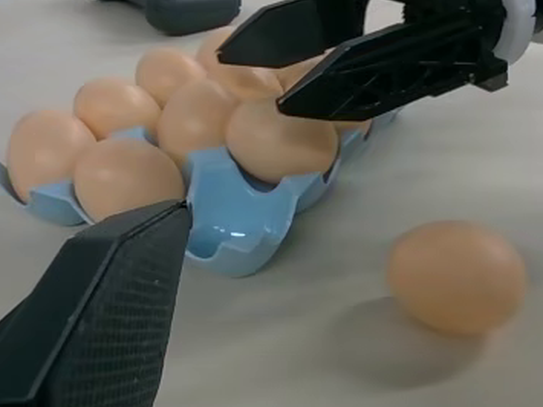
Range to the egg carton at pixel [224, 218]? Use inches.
10.1 inches
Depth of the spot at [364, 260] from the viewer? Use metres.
0.255 metres
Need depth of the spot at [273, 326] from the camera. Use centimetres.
22.4 centimetres
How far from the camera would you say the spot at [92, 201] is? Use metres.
0.247 metres
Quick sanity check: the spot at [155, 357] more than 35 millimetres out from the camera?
yes
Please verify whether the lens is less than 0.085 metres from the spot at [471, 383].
no
